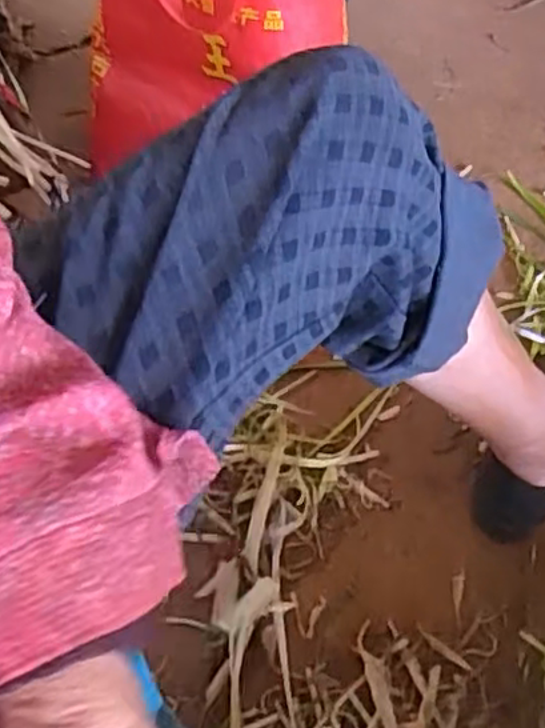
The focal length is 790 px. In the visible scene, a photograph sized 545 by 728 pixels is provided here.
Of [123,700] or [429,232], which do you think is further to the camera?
[429,232]

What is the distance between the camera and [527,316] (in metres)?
0.782

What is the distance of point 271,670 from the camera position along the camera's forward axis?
2.010 feet

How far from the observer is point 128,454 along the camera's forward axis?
0.299 metres

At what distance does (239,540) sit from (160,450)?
34.7 cm

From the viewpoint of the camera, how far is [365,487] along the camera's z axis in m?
0.688

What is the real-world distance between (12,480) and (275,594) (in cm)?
38.6

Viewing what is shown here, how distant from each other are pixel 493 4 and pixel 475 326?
823 mm

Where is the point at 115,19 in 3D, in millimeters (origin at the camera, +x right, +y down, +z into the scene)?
(-148, -325, 733)

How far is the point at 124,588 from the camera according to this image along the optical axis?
0.928ft

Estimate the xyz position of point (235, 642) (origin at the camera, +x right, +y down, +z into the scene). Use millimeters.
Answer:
(-22, 192, 614)

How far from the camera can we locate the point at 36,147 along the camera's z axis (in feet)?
2.184

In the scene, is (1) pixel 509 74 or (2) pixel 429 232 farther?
(1) pixel 509 74

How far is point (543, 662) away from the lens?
604 mm

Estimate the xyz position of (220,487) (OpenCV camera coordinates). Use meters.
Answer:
(-0.039, 0.096, 0.687)

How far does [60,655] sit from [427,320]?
0.908ft

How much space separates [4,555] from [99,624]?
3.6 centimetres

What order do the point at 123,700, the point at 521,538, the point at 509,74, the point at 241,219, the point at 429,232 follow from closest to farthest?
the point at 123,700, the point at 241,219, the point at 429,232, the point at 521,538, the point at 509,74

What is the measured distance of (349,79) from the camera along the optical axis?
37.9 centimetres

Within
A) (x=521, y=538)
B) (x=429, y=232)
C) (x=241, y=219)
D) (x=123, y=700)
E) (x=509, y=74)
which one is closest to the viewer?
(x=123, y=700)

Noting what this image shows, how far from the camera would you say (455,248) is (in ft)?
1.505

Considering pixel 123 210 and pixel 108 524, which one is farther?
pixel 123 210

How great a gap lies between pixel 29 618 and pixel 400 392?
0.506m
